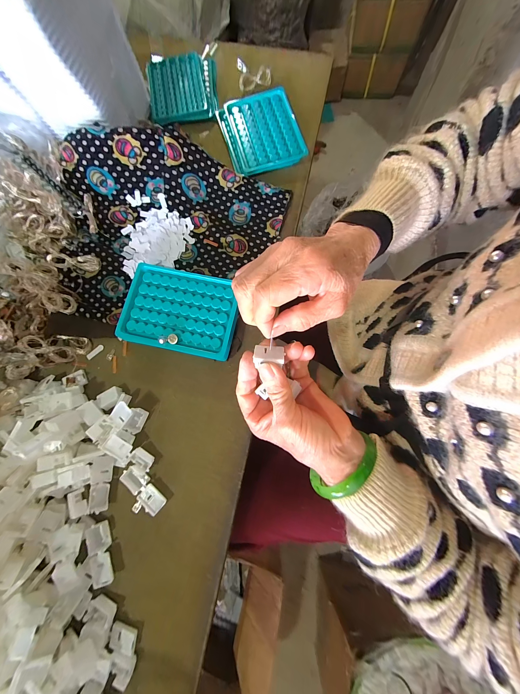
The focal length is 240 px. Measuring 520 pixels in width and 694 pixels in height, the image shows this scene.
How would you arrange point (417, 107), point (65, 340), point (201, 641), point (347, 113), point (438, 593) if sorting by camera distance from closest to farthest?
point (438, 593) < point (201, 641) < point (65, 340) < point (417, 107) < point (347, 113)

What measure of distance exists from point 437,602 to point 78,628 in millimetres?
339

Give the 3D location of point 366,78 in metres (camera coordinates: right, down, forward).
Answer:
(0.566, -1.429, 1.254)

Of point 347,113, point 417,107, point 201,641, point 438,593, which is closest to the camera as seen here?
point 438,593

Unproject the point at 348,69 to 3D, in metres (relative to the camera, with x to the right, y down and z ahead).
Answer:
(0.453, -1.424, 1.210)

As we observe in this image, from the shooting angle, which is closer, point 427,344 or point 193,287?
point 427,344

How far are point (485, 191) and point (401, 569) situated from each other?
1.198ft

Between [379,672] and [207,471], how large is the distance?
702 millimetres

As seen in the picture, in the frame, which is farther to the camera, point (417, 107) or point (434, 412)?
point (417, 107)

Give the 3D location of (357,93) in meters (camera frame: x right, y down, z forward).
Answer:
(0.536, -1.396, 1.300)

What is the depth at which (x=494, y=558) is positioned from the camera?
196 mm

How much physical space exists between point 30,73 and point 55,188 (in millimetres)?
104

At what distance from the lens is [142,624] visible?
0.24 metres

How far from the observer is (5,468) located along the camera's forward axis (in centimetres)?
23.5

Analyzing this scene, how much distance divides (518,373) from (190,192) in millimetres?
376

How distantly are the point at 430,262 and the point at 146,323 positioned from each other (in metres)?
0.45

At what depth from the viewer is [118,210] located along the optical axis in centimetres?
31.6

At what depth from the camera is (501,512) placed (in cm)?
14.7

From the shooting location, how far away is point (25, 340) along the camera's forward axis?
270 millimetres

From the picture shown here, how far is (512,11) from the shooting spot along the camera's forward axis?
2.081ft

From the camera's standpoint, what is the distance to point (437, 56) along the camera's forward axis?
0.99 m

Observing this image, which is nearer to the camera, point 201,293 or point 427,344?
point 427,344

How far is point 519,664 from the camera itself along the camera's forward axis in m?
0.16
